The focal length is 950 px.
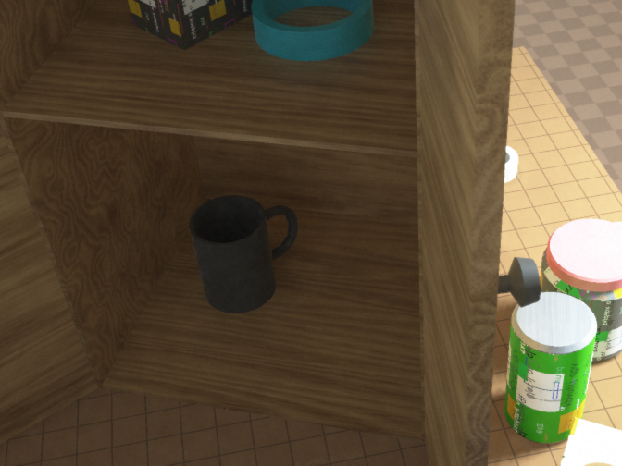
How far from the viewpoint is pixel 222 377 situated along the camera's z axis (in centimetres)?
87.3

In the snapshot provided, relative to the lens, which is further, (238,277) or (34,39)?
(238,277)

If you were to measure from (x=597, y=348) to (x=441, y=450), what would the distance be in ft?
0.75

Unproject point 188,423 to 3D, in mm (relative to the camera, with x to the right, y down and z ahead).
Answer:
(-108, 169, 844)

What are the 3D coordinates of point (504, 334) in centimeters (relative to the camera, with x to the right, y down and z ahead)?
(18.3, 9.6, 88.8)

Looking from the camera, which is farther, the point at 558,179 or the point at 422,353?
the point at 558,179

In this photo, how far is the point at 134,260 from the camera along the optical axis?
916 millimetres

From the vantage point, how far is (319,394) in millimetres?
848

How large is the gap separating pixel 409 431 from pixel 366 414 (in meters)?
0.04

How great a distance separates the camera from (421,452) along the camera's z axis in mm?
798

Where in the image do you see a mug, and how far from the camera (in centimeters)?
(241, 262), 89.0 centimeters

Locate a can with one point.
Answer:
(549, 366)

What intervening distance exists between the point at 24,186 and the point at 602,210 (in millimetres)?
599

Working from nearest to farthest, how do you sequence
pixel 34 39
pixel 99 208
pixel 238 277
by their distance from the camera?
1. pixel 34 39
2. pixel 99 208
3. pixel 238 277

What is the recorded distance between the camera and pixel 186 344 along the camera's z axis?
2.981 ft

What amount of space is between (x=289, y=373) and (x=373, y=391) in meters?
0.08

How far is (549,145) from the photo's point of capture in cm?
109.9

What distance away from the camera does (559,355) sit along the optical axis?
0.71m

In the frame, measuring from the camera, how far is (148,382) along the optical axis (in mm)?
877

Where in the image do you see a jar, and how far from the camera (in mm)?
(597, 276), 788 mm
